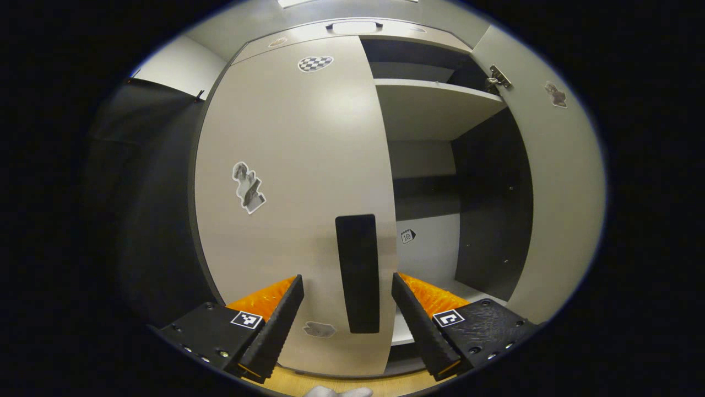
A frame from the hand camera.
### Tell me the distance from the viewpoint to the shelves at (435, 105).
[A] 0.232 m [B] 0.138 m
[A] 0.232 m

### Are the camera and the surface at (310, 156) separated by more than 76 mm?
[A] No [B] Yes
[B] Yes

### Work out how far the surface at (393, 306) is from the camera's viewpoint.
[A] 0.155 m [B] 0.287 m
[A] 0.155 m

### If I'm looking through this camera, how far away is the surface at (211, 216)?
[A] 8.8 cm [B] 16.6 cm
[B] 16.6 cm

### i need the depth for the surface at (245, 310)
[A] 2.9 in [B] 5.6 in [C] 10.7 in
[A] 2.9 in

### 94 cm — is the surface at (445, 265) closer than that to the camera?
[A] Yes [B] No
[A] Yes

